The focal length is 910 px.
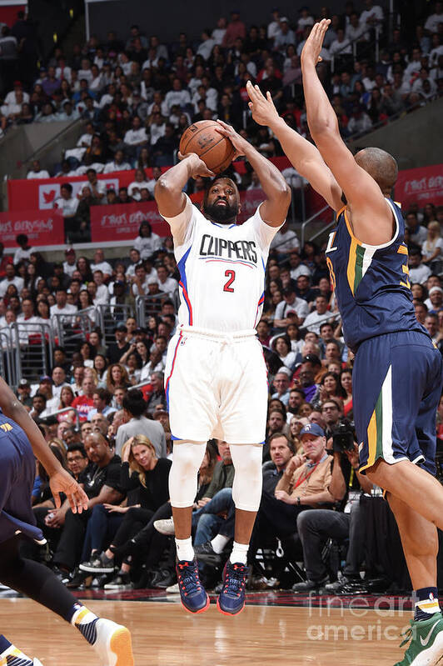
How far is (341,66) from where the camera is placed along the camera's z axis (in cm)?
1872

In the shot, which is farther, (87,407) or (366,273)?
(87,407)

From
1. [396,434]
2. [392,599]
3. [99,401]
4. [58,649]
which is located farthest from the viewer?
[99,401]

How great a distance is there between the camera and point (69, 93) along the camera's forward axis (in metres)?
23.4

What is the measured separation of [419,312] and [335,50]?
34.6 ft

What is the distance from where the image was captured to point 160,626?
661cm

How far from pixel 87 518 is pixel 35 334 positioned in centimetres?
741

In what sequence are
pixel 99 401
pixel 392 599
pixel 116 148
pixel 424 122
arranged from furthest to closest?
pixel 116 148
pixel 424 122
pixel 99 401
pixel 392 599

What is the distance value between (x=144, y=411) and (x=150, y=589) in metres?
2.21

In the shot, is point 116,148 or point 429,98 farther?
point 116,148

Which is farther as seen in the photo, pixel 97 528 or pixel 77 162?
pixel 77 162

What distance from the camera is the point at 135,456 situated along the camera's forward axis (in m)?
9.26

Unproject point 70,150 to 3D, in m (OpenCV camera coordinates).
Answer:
(-3.60, -4.34, 21.59)

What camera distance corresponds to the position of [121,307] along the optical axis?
1650cm

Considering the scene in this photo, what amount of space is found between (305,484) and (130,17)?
66.1ft

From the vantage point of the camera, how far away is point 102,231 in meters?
18.6

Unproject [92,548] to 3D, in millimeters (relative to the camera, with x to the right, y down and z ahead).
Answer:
(-1341, 2233, 9383)

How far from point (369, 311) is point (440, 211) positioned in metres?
9.89

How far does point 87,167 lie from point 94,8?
25.6 ft

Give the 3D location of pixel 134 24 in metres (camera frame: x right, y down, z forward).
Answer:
(-2.42, -8.58, 25.25)

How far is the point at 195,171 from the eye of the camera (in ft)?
17.2

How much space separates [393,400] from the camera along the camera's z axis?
414 cm

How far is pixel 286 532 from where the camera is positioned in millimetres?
8289
